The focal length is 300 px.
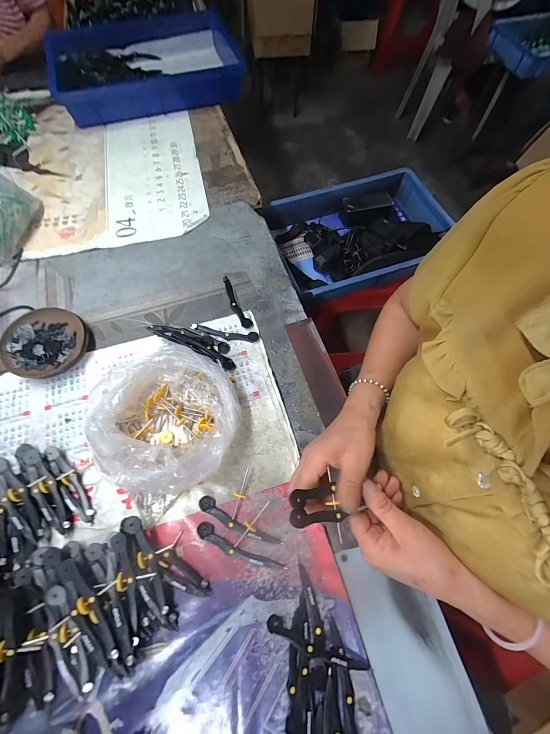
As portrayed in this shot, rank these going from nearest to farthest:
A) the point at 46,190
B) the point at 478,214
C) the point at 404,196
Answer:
the point at 478,214
the point at 46,190
the point at 404,196

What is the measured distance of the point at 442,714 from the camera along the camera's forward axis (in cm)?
30.1

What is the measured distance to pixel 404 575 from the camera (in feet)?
0.919

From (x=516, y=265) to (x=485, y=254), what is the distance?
2.6cm

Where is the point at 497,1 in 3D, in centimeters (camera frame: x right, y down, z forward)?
(88.9, -146.3, 119.7)

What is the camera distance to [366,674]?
0.318m

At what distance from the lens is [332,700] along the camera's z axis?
30.9cm

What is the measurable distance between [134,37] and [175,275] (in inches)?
29.50

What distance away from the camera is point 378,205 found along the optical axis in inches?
29.95

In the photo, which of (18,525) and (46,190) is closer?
(18,525)

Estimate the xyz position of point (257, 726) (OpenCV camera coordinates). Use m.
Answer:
(-0.018, 0.370, 0.308)

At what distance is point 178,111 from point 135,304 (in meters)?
0.516

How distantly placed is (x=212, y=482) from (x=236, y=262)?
37.4 centimetres

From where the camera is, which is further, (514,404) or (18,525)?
(18,525)

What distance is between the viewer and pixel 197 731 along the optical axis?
1.000 ft

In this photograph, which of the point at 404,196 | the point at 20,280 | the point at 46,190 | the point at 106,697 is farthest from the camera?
the point at 404,196

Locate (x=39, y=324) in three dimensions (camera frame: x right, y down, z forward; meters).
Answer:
(-0.367, -0.066, 0.466)

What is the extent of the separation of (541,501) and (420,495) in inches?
4.71

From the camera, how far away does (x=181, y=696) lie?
1.029 ft

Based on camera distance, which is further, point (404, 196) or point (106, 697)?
point (404, 196)

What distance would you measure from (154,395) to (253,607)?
291mm

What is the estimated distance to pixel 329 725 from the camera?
0.300 metres

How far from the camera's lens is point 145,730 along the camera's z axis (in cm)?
30.5
